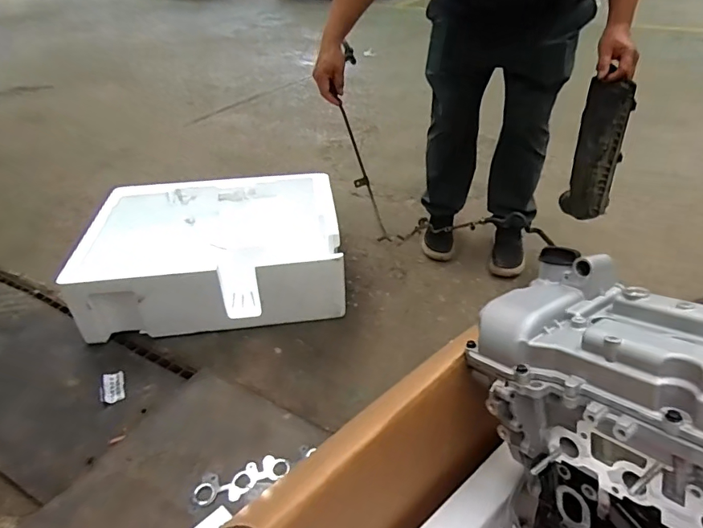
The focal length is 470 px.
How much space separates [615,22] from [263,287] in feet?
3.424

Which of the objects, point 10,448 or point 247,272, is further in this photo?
point 247,272

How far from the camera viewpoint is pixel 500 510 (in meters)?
0.683

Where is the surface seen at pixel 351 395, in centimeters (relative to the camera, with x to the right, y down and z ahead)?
(0.1, 32.8, 117.9)

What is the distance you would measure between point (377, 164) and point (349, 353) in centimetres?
119.8

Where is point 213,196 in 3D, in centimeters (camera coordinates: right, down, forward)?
(-48.0, -23.6, 165.9)

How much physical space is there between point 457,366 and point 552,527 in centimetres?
25.0

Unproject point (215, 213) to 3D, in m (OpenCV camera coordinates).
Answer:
(-0.477, -0.179, 1.680)

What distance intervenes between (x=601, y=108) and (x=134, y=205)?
137.8 cm

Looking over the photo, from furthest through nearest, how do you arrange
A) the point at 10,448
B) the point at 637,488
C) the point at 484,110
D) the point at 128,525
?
1. the point at 484,110
2. the point at 10,448
3. the point at 128,525
4. the point at 637,488

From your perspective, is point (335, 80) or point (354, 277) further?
point (354, 277)

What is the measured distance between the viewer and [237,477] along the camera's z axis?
38.07 inches

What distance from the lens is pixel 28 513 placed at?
98.7 cm

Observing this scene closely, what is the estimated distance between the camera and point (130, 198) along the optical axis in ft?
5.104

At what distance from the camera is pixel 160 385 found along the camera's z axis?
47.55 inches

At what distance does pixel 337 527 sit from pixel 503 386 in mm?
246

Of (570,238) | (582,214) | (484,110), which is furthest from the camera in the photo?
(570,238)

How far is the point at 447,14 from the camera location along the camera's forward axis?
4.116 ft

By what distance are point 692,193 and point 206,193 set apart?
190.9 centimetres

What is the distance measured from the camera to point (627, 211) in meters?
1.706

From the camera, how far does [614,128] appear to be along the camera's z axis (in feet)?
3.513

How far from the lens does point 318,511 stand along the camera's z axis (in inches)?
19.26

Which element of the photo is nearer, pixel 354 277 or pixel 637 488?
pixel 637 488
